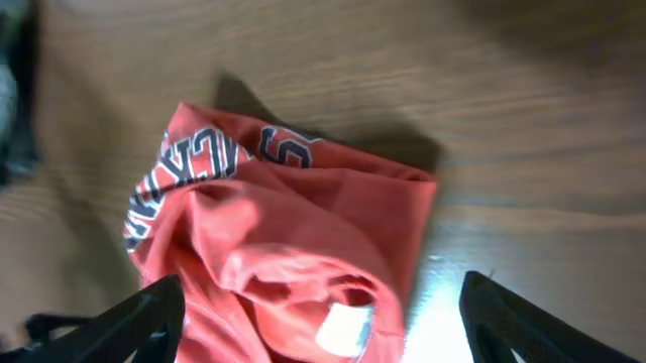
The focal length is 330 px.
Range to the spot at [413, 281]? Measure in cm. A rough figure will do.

23 centimeters.

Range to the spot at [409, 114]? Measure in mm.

220 millimeters.

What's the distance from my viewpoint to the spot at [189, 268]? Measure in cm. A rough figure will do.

22 centimeters.

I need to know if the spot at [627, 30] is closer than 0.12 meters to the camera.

No.

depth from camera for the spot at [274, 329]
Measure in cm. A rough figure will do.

21 centimeters.

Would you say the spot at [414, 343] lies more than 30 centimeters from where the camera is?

No.

